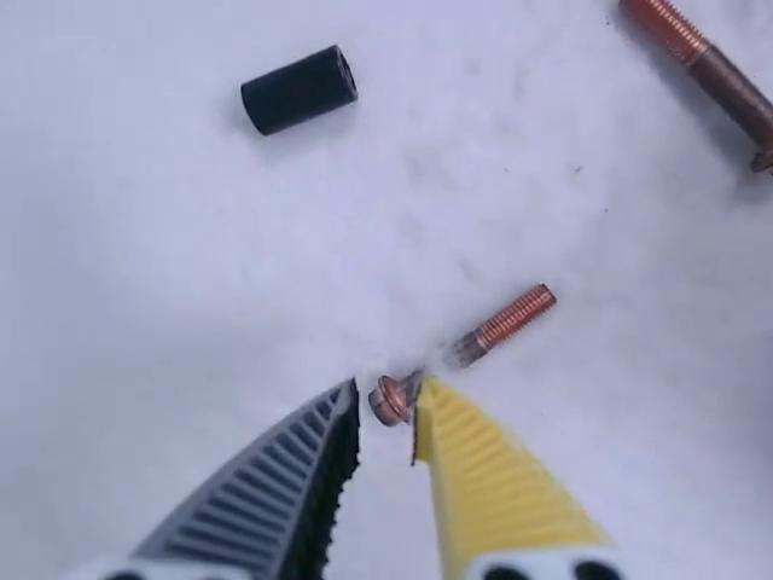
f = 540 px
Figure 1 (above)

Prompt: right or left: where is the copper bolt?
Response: right

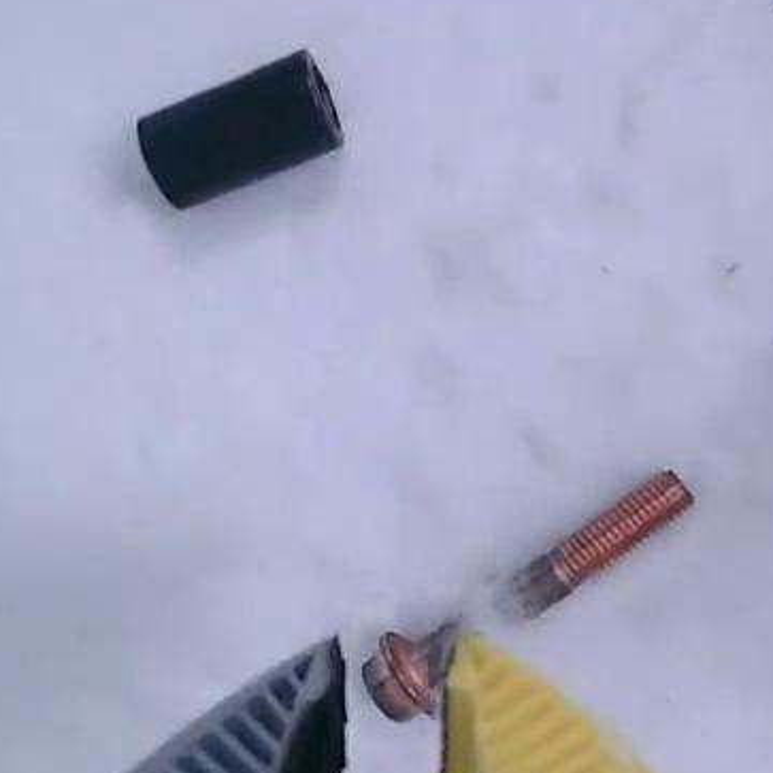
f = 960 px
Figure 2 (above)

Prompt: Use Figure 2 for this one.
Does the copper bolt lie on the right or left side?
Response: right

